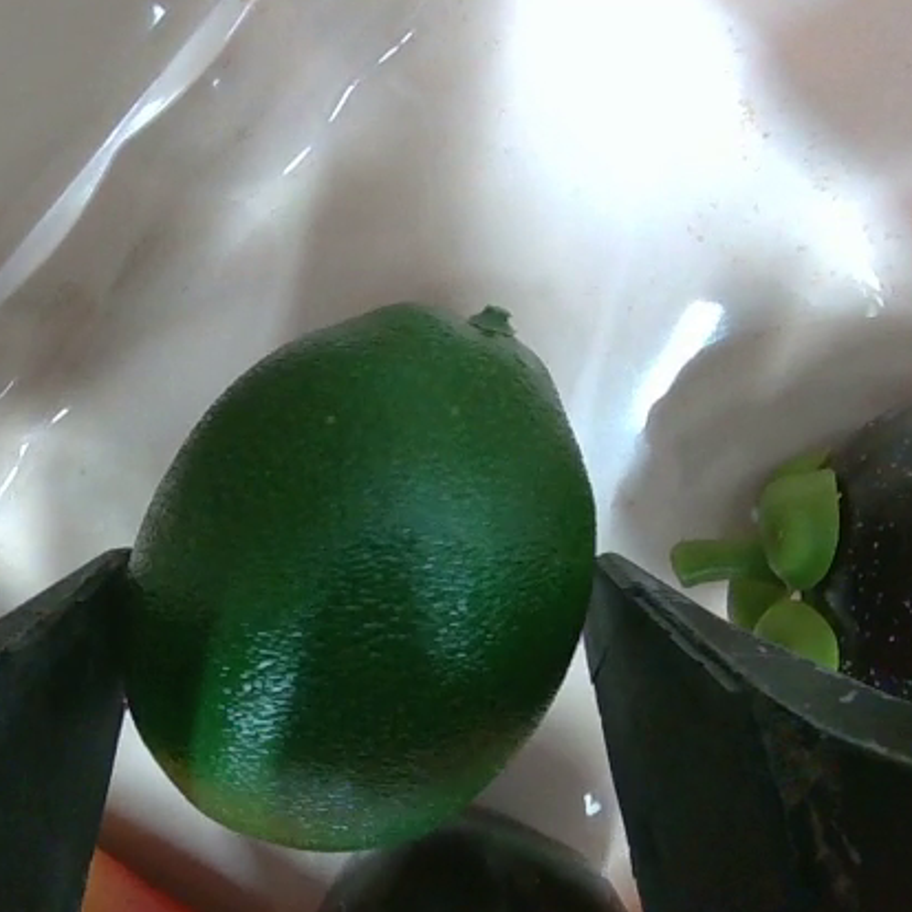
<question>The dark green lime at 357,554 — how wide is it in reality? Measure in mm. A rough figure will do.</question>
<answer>66</answer>
